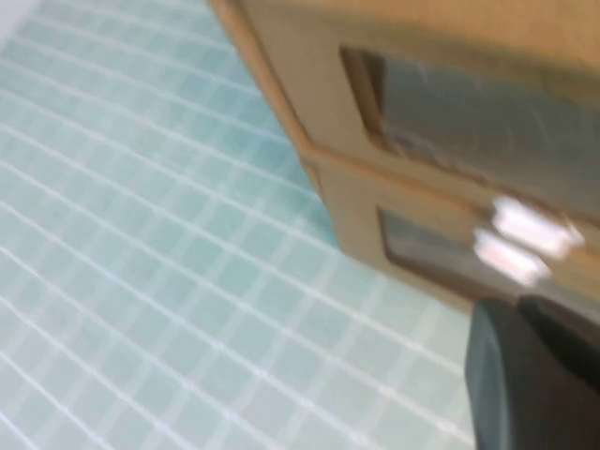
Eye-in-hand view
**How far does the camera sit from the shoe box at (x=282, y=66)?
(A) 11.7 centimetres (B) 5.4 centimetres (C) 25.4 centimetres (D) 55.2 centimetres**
(C) 25.4 centimetres

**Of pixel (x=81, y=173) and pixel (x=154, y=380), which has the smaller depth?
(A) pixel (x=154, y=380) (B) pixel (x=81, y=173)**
(A) pixel (x=154, y=380)

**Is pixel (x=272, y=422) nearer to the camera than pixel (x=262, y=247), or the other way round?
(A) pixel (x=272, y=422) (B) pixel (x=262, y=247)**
(A) pixel (x=272, y=422)

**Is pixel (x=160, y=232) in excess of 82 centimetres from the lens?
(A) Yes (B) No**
(B) No

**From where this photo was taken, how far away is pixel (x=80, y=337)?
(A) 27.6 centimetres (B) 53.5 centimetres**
(B) 53.5 centimetres

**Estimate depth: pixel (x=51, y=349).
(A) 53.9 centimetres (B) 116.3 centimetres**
(A) 53.9 centimetres

